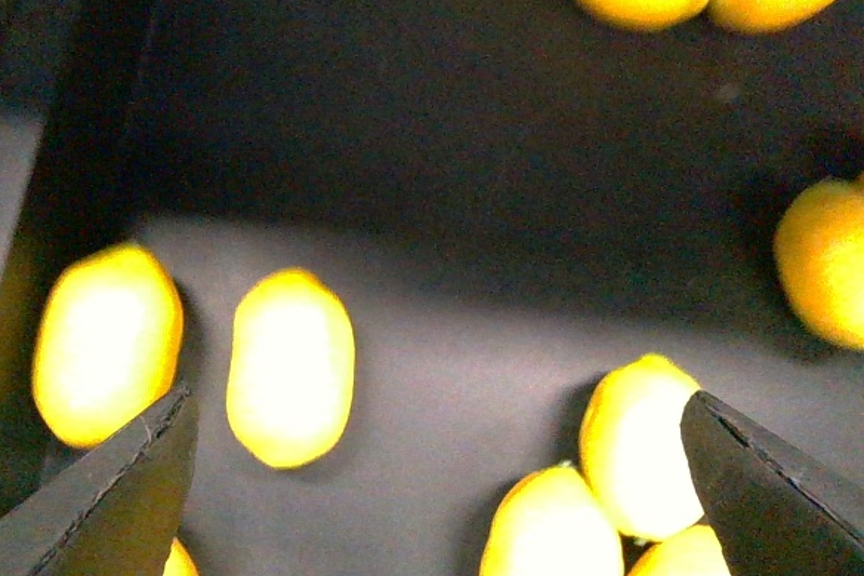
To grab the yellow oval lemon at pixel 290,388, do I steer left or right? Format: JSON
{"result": "left"}
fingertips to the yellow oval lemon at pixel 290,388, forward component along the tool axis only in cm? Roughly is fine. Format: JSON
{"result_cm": 11}
